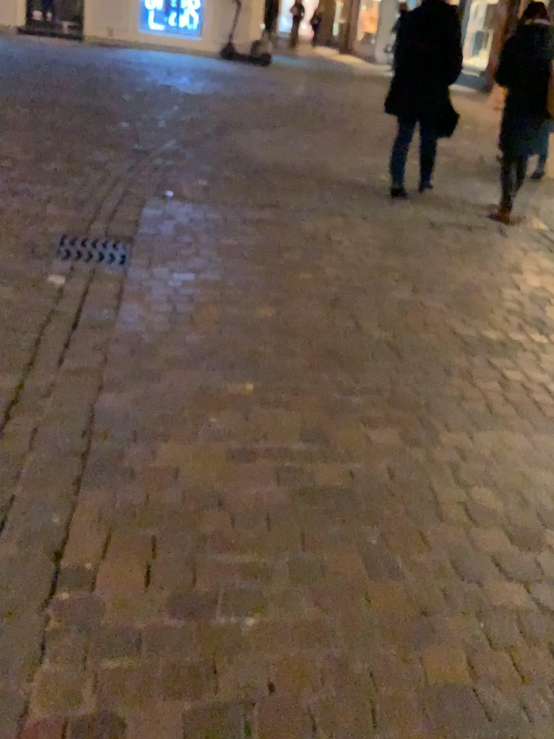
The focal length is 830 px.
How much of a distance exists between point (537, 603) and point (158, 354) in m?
1.73

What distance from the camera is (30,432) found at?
262 centimetres

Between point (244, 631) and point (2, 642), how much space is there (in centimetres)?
51

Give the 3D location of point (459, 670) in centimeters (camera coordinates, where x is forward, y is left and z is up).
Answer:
(182, -39, -65)

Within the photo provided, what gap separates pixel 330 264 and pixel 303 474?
2.16 m

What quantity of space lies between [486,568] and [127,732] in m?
1.00

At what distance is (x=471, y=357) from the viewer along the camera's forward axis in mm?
3488

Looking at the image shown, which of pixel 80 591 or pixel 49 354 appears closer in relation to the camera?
pixel 80 591

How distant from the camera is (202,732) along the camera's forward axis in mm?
1638

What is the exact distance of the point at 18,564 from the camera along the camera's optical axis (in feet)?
6.72

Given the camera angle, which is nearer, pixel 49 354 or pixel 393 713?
pixel 393 713

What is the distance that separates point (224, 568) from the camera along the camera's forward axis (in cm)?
209

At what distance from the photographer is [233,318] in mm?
3639

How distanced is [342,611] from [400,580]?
201mm

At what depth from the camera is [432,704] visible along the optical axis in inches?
68.0

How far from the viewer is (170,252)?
14.5 ft

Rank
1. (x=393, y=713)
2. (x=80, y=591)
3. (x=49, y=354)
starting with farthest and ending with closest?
1. (x=49, y=354)
2. (x=80, y=591)
3. (x=393, y=713)

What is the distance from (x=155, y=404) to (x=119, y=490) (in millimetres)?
532

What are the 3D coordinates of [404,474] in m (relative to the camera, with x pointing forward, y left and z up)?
(2.57, -0.39, -0.32)

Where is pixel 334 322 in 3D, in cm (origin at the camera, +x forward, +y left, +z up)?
(370, -26, 21)

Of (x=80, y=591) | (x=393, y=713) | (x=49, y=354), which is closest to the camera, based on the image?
(x=393, y=713)

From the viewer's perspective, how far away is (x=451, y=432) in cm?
285
